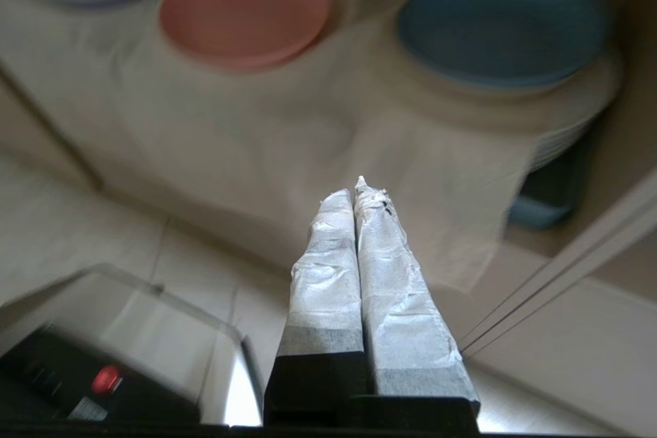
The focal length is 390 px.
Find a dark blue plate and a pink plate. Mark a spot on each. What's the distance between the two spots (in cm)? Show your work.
Dark blue plate: at (499, 43), depth ≈ 40.7 cm
Pink plate: at (242, 34), depth ≈ 45.0 cm
Difference in the image plane ≈ 27.7 cm
Depth difference = 45.0 − 40.7 = 4.3 cm
Straight-line distance = √(difference in the image plane² + depth difference²) = √(27.7² + 4.3²) = 28.0 cm
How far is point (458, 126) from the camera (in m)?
0.348
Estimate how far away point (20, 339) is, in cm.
52.6
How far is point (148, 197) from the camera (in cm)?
81.0
